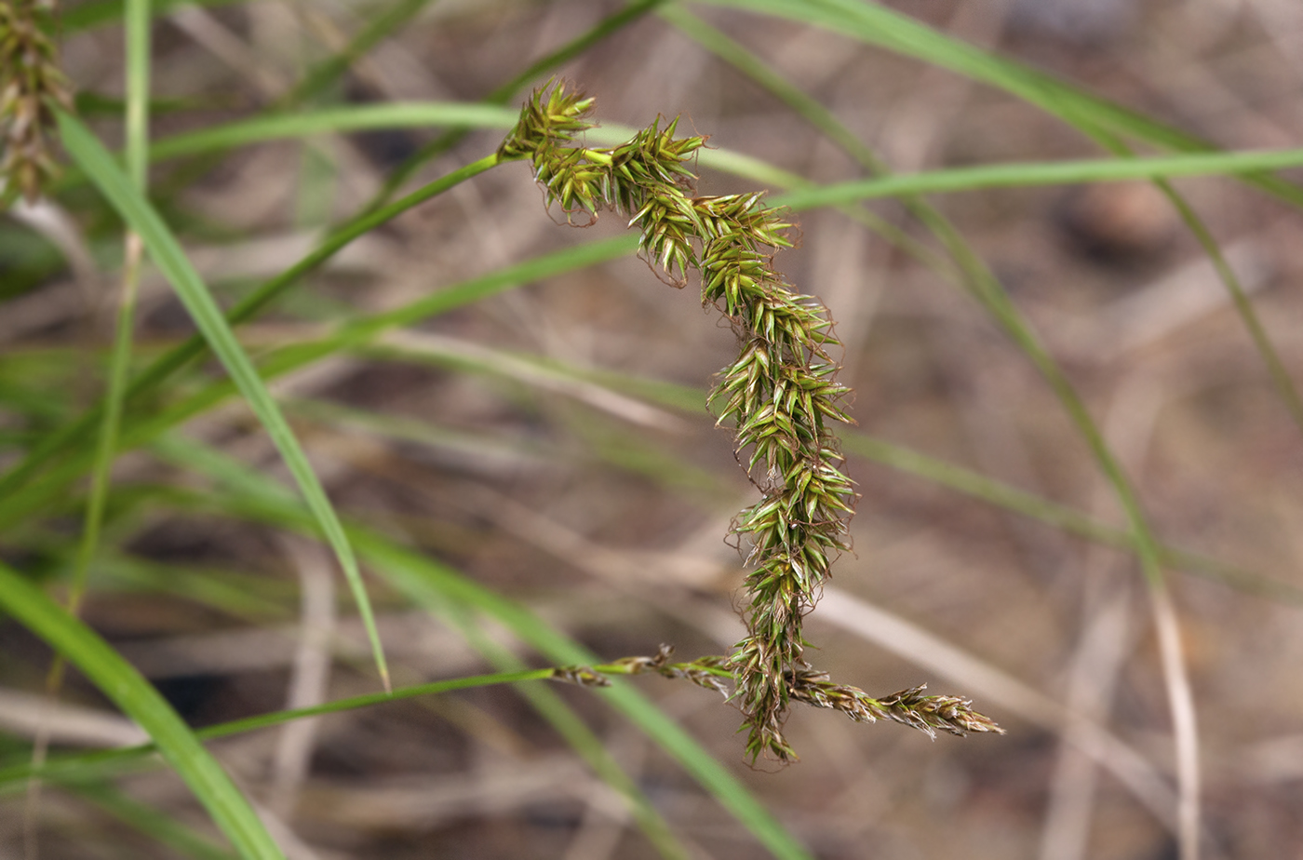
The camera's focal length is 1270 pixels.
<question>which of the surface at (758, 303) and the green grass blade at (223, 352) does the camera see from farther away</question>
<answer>The green grass blade at (223, 352).</answer>
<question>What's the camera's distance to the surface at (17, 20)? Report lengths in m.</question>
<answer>0.100 m.</answer>
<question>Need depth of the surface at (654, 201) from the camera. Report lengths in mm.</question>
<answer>77 mm.</answer>
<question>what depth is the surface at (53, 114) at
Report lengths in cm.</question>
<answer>10.8 cm.</answer>
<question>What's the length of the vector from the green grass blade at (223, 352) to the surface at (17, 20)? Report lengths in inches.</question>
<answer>1.2 in.</answer>
